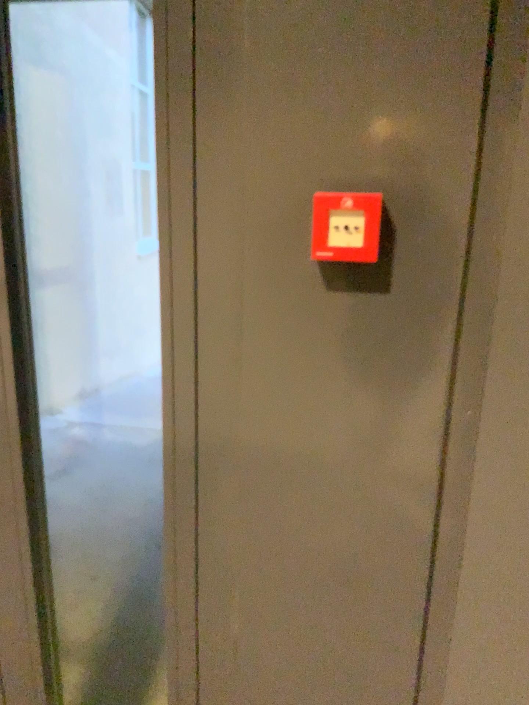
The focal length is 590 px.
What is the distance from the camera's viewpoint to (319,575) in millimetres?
968

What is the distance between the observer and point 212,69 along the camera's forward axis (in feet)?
2.64

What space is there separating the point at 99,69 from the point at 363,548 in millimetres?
2954

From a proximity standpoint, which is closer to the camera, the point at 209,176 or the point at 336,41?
the point at 336,41

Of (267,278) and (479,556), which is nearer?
(267,278)

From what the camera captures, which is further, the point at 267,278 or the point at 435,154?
the point at 267,278

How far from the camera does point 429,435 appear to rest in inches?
34.3

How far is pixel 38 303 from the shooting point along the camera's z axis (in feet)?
11.6

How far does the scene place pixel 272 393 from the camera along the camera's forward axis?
2.97ft

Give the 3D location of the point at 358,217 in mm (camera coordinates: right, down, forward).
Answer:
(123, -165, 772)

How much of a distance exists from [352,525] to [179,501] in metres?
0.29

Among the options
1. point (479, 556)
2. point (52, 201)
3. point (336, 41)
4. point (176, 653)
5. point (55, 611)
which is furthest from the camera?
point (52, 201)

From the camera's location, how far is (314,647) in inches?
39.6

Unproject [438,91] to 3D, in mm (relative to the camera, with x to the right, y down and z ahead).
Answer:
(221, -321, 753)

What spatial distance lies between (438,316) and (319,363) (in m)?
0.18

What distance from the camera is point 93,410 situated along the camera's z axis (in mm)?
3703

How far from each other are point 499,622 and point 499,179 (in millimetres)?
689

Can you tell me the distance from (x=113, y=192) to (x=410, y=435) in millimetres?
2774

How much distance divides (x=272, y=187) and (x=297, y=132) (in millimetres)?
79

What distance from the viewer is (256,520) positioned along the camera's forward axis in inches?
38.0

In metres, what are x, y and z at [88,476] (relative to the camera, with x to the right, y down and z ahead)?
(-0.93, 0.70, 3.16)

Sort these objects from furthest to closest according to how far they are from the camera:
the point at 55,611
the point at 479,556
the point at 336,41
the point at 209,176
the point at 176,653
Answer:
1. the point at 55,611
2. the point at 176,653
3. the point at 479,556
4. the point at 209,176
5. the point at 336,41

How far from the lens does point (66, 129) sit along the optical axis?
10.6ft
